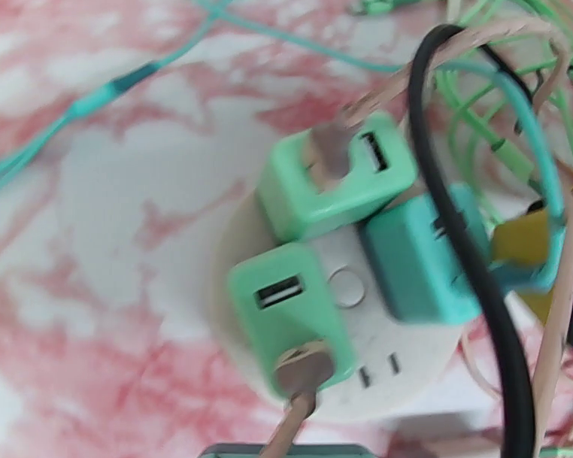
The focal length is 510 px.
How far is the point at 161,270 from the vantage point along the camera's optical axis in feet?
0.679

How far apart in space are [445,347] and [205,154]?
130mm

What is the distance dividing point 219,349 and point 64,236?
0.083 meters

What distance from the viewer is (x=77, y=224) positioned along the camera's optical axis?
206 mm

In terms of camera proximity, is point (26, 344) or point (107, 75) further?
point (107, 75)

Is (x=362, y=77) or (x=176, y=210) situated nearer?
(x=176, y=210)

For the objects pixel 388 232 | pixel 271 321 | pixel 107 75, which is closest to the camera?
pixel 271 321

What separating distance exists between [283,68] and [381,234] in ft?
0.322

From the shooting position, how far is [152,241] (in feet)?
0.684

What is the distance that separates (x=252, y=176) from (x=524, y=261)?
12.6 cm

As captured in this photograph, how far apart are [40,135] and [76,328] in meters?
0.089

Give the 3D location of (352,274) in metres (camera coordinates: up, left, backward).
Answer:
(-0.017, -0.025, -0.191)

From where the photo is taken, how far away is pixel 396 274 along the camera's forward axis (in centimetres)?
17.6

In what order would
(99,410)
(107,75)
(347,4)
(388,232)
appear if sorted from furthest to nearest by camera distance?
(347,4) → (107,75) → (99,410) → (388,232)

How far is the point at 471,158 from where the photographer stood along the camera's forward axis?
23.1cm

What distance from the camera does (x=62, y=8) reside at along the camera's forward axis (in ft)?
0.728

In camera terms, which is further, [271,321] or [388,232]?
[388,232]

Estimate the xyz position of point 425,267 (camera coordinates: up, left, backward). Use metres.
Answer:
(-0.012, -0.045, -0.159)

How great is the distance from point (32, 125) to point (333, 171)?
14.7cm

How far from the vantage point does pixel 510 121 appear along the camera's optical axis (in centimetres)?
23.9

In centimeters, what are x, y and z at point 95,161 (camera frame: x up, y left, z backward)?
(3.1, 8.4, -21.1)

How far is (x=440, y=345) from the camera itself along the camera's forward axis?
0.653 ft

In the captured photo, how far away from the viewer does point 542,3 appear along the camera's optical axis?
25.6cm
